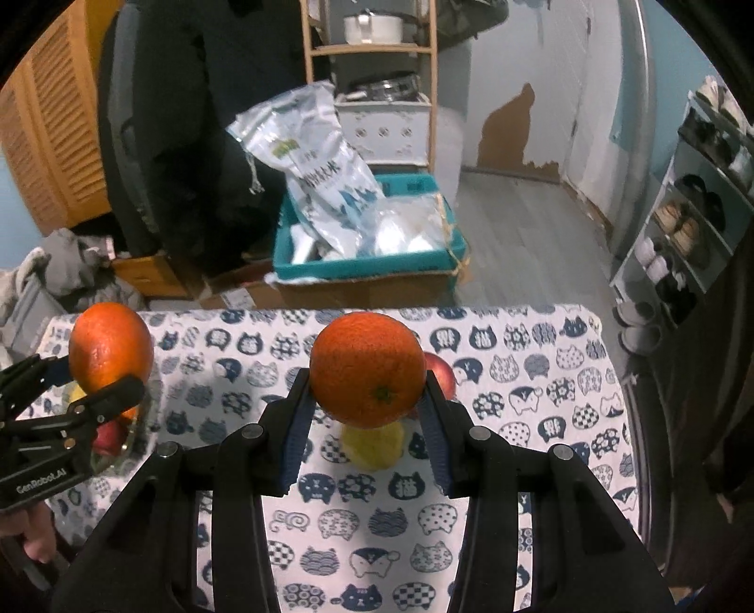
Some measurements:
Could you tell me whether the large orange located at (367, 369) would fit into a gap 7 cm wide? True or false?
true

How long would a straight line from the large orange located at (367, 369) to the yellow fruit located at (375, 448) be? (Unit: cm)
19.2 cm

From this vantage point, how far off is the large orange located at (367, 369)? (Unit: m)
0.096 m

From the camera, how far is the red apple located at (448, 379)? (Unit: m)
0.288 m

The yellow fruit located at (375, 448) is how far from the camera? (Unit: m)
0.250 m

